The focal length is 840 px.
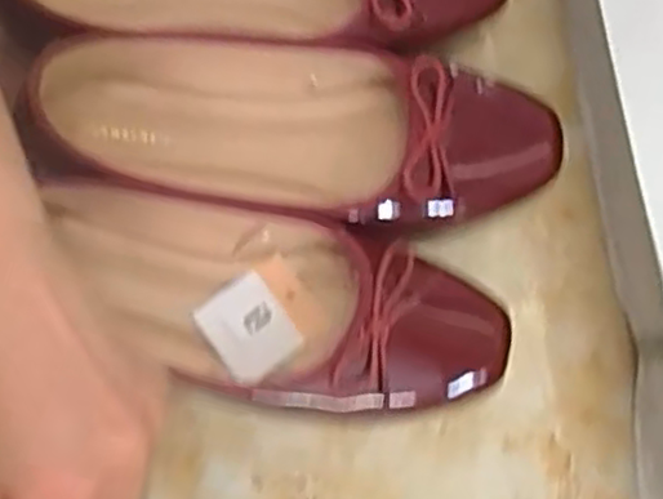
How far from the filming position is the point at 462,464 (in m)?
0.409

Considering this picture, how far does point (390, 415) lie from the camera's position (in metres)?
0.396

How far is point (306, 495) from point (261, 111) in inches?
7.36

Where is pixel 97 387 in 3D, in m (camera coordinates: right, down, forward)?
(-0.074, 0.044, 0.266)

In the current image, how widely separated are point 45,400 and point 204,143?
18.8 cm

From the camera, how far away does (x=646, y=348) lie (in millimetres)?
402

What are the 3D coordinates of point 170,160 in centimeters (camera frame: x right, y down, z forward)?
(-7.9, -4.4, 41.4)

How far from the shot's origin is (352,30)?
413 mm

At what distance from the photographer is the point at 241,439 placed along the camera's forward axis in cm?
39.9

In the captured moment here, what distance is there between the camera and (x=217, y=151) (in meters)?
0.416

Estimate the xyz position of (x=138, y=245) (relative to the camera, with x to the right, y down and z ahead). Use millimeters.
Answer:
(-91, -2, 397)

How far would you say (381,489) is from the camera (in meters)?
0.404

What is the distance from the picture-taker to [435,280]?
398 mm

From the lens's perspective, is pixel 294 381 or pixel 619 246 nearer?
pixel 294 381

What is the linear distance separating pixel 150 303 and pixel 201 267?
0.029m

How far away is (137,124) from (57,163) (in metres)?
0.059

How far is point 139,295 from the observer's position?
397 mm

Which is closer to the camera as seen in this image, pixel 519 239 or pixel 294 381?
pixel 294 381

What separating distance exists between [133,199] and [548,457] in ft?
0.772

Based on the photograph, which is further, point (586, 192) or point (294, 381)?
point (586, 192)

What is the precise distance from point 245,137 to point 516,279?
152mm
